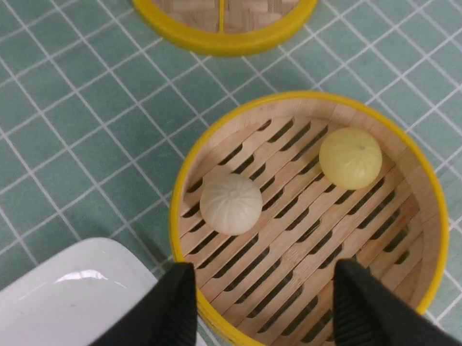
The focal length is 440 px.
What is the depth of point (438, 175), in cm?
44.1
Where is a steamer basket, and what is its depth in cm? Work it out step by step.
Pixel: (378, 224)
Endpoints: (170, 218), (447, 218)
Size in the image = 447 − 170 = 277 px
Actual size ≈ 22.3 cm
Distance = focal length × actual size ÷ size in the image = 440 × 22.3 ÷ 277 = 35.4 cm
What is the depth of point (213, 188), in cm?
36.5
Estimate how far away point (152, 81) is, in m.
0.461
